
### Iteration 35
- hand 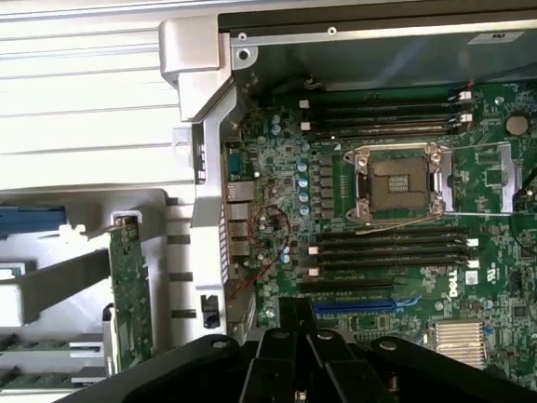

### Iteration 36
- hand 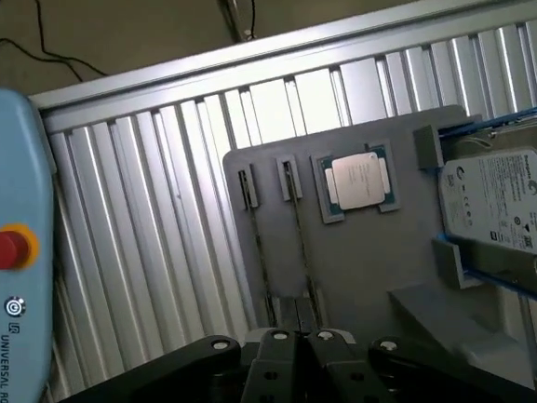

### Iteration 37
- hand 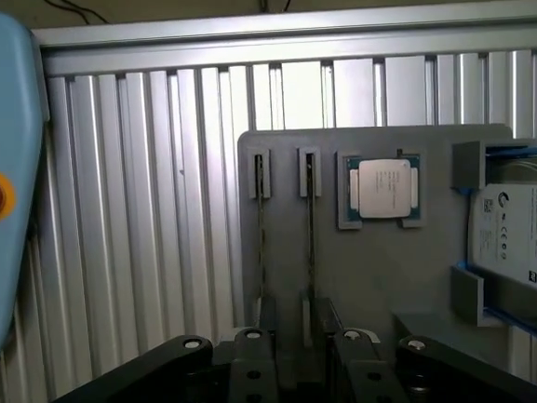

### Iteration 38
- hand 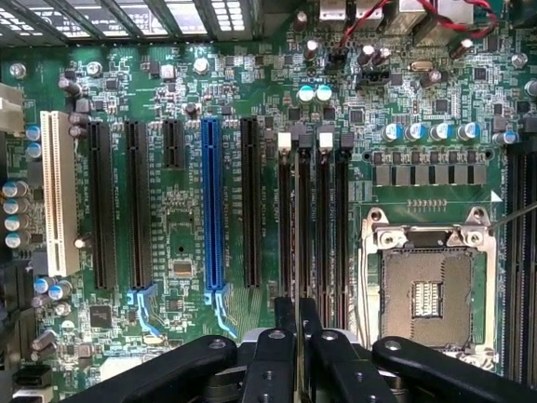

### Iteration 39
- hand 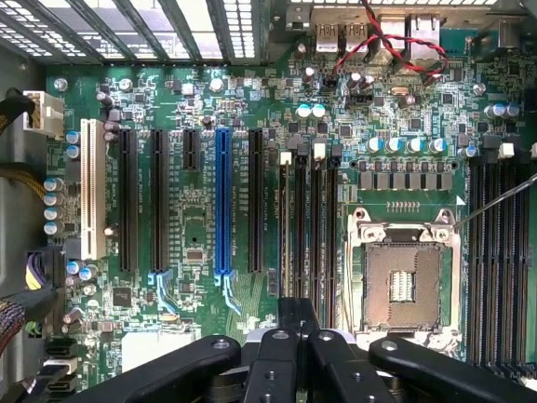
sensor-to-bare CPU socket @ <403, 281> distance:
0.24 m
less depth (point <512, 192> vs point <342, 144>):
point <512, 192>
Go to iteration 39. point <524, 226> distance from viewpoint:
0.24 m
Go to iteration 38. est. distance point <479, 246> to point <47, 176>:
0.23 m
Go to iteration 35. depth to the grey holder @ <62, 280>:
0.29 m
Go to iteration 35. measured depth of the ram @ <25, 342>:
0.38 m
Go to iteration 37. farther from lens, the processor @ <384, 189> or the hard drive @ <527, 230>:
the processor
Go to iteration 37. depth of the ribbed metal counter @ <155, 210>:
0.29 m
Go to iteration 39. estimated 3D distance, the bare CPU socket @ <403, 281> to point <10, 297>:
0.22 m
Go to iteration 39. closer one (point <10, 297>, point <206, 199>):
point <10, 297>
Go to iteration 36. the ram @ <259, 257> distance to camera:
0.31 m
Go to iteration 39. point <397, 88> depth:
0.23 m
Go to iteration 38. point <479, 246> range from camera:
0.20 m
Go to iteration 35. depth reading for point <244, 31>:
0.21 m
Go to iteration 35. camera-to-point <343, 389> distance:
0.08 m
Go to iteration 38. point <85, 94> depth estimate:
0.20 m
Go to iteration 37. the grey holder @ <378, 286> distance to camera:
0.28 m
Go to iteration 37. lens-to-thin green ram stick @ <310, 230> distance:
0.28 m
